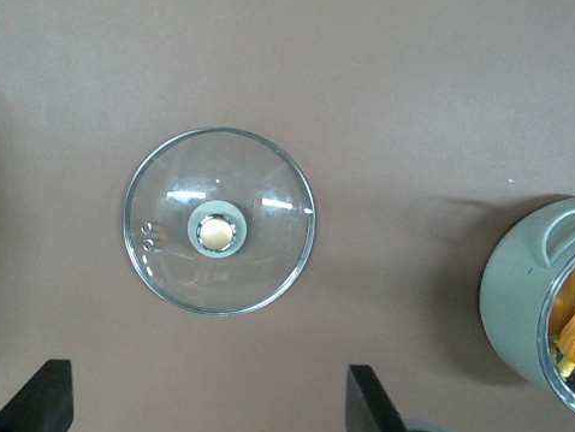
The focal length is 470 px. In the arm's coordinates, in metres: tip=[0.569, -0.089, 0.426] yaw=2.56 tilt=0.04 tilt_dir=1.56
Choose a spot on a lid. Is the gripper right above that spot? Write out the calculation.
Lid: at (220, 213)
Going straight down, the gripper lands at: (224, 229)
Offset right in the picture ≈ -0.004 m
Offset up in the picture ≈ 0.017 m
Picture right, in the arm's axes = (cos(yaw), sin(yaw)) = (cos(2.56), sin(2.56)) = (-0.836, 0.549)
Picture up, in the arm's axes = (-sin(yaw), cos(yaw)) = (-0.549, -0.836)
Move = offset right * picture right + offset up * picture up = -0.004 * (-0.836, 0.549) + 0.017 * (-0.549, -0.836) = (-0.006, -0.016) m
Target = tip + move = (0.569, -0.089) + (-0.006, -0.016) = (0.563, -0.105) m
Distance to move = sqrt((-0.006)^2 + (-0.016)^2) = 0.017 m
Lined up (within 0.02 m)? 0.017 < 0.02, so yes
